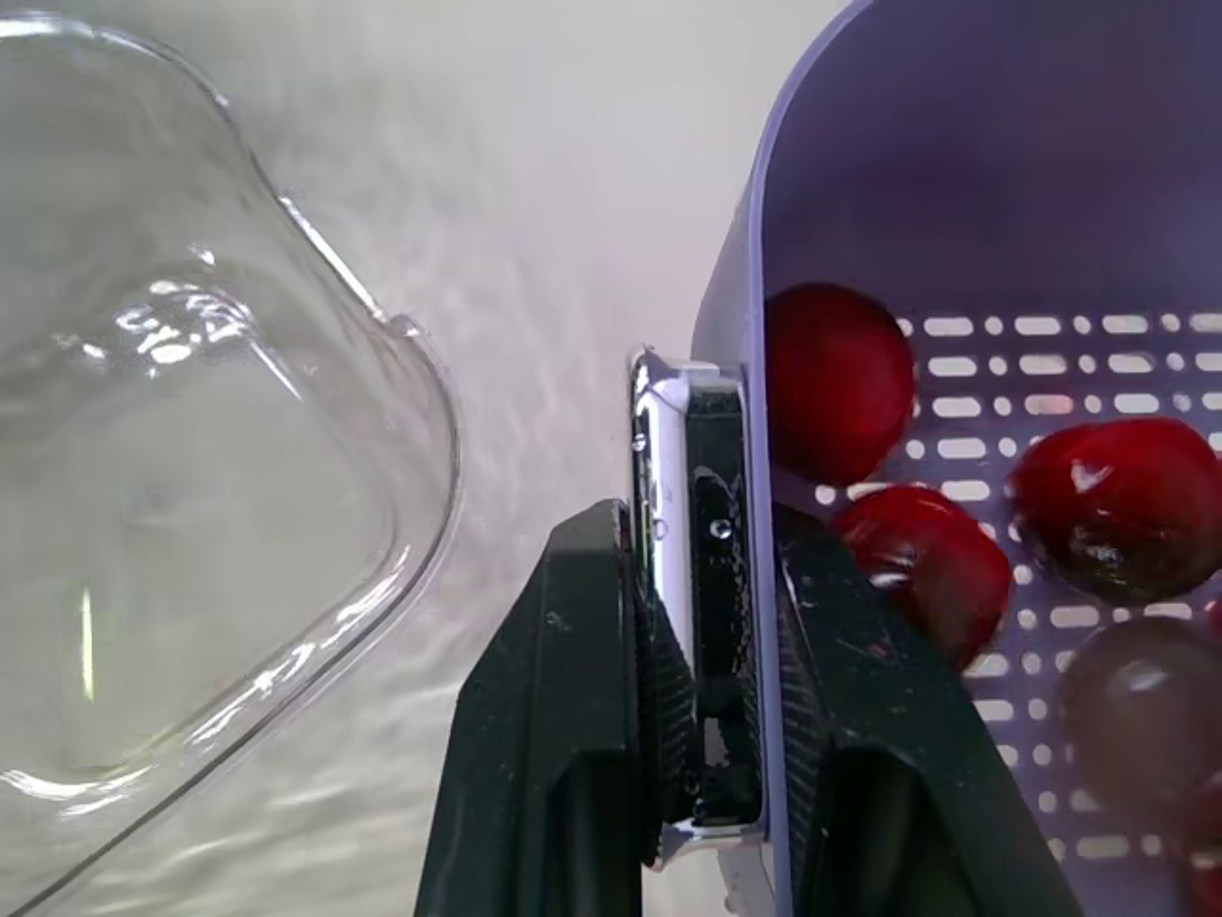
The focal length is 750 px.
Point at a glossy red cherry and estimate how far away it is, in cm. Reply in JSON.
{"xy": [1117, 501], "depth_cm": 11.1}
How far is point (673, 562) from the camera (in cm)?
7.1
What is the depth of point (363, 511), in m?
0.204
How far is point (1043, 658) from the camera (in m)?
0.124
